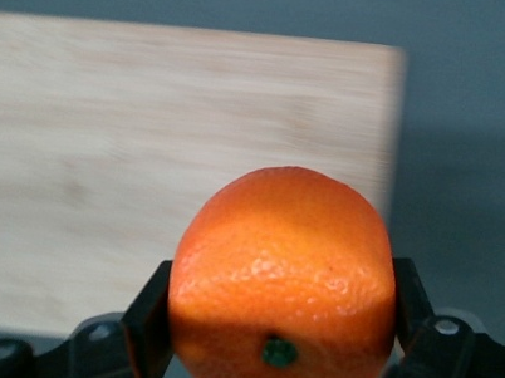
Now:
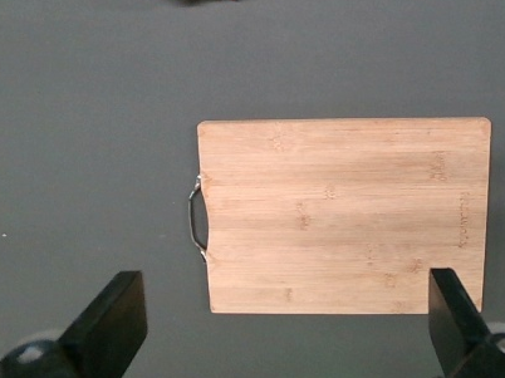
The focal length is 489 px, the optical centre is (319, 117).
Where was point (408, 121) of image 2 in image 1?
[254, 37]
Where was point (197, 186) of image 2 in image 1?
out of view
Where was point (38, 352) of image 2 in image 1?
on the gripper
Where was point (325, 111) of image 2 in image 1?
[116, 6]
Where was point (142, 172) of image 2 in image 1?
out of view
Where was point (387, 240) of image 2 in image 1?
hidden
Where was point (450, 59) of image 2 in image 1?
out of view
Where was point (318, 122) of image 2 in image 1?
[96, 24]
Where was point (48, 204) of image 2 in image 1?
out of view
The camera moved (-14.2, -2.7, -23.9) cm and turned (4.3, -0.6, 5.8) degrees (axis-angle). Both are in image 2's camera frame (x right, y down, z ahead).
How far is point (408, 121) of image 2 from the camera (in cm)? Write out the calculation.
In image 1: (254, 37)
Lens distortion: small
Without the rotation = (254, 37) rotated by (-4.3, 0.6, -5.8) degrees = (254, 81)
Parallax in x = 254 - 408 = -154 px
Pixels from centre = 254 - 319 = -65 px
Depth = (focal length · move right - pixels from centre · move ahead) / parallax = (489 · (-14.2) - (-65) · (-23.9)) / (-154) = (-6943.8 - 1553.5) / (-154) = -8497.3 / (-154) = 55.2 cm
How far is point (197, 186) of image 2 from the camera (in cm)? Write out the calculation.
In image 1: out of view, so can't triangulate
Depth by eye ≈ 57.9 cm
